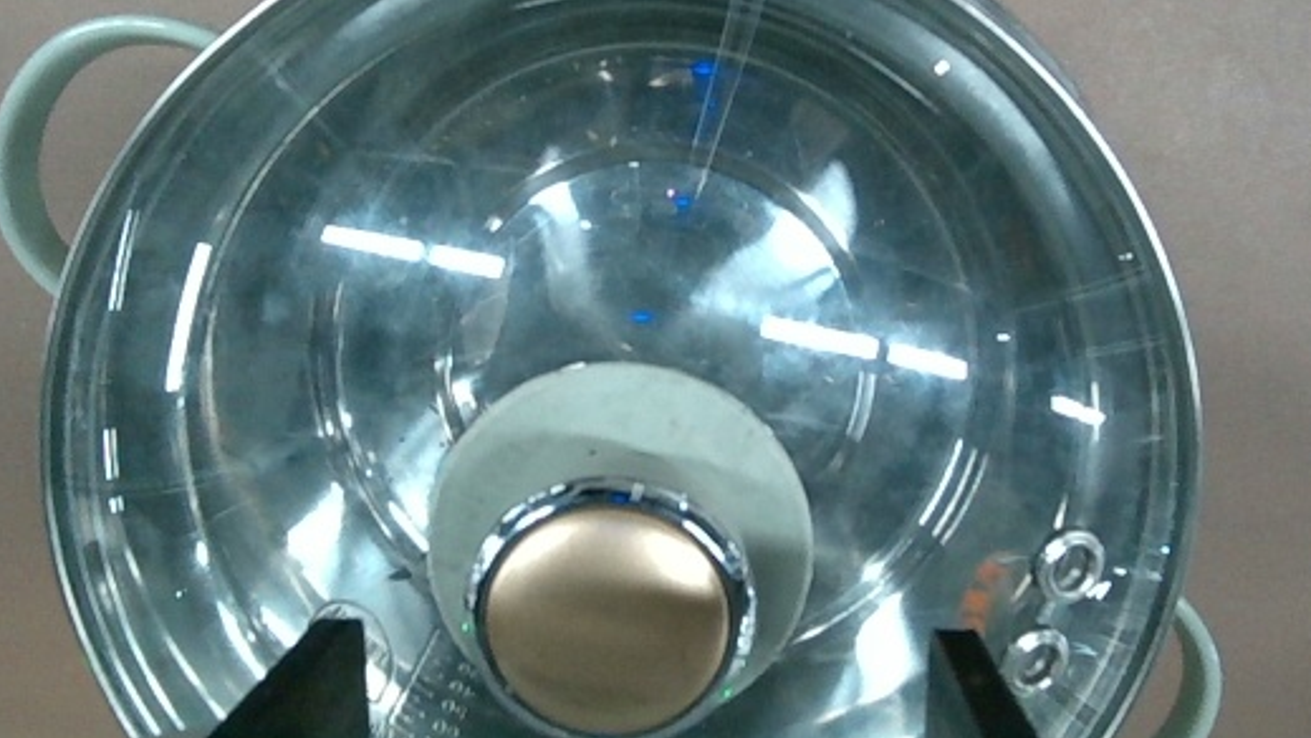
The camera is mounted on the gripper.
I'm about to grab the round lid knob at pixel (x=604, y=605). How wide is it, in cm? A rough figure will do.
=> Probably around 4 cm.
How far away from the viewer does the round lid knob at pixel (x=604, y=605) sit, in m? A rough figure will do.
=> Estimated at 0.14 m.
